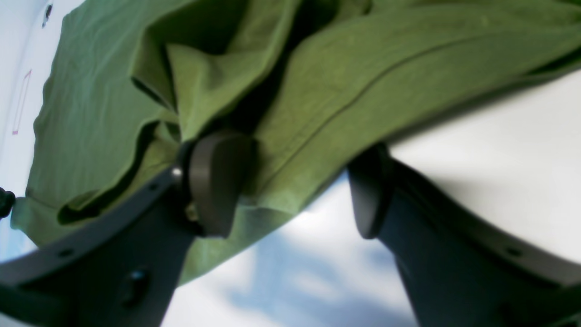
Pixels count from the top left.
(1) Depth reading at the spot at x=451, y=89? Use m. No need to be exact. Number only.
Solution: 0.09
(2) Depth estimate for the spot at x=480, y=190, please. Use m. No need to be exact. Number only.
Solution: 0.10
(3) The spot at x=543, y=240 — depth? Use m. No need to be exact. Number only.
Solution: 0.09
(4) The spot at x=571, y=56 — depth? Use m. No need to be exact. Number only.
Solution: 0.08
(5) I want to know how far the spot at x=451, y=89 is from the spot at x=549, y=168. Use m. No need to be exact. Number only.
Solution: 0.05
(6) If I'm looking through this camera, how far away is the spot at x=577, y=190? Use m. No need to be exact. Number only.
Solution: 0.09
